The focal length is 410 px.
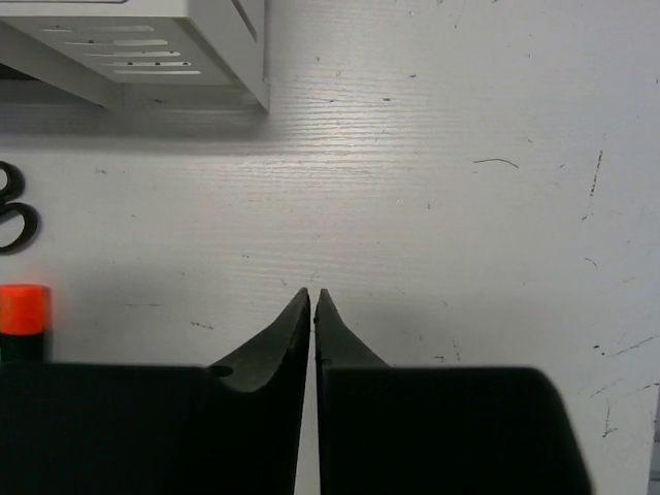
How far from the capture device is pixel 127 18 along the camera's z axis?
14.1cm

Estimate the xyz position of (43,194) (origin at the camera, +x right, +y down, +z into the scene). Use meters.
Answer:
(-0.200, -0.041, 0.278)

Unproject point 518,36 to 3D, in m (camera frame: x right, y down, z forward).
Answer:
(0.119, -0.137, 0.252)

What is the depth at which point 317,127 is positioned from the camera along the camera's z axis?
0.264 m

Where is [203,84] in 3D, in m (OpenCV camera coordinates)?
(-0.076, -0.102, 0.242)

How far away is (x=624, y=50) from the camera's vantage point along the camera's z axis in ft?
0.825

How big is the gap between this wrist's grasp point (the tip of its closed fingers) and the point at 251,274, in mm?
135

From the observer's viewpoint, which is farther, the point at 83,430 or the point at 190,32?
the point at 190,32

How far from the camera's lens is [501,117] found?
25.7cm

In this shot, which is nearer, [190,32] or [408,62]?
[190,32]

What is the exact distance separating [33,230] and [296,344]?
27.1 cm

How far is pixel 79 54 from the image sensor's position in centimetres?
19.8

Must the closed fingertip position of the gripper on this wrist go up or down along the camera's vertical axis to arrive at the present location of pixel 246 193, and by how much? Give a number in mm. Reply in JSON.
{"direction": "up", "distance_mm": 57}

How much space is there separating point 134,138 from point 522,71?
0.846 feet

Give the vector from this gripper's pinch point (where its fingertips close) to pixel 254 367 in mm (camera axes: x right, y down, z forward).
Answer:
(-9, 6, -71)

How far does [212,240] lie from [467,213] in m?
0.171

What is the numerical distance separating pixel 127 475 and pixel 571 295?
0.294 meters

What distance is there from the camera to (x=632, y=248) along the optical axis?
0.261 meters

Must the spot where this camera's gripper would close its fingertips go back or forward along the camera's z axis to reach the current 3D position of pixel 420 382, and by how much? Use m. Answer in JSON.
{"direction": "back", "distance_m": 0.116}

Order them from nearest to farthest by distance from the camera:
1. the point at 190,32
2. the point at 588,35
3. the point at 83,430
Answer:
the point at 83,430, the point at 190,32, the point at 588,35

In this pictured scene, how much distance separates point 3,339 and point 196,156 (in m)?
0.183

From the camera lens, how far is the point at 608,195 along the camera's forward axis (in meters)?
0.258

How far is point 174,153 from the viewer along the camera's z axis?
0.271 metres

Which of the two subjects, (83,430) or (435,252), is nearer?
(83,430)

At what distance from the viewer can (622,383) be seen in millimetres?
269

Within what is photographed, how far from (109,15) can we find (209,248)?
0.518 ft

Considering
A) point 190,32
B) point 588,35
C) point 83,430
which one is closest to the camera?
point 83,430
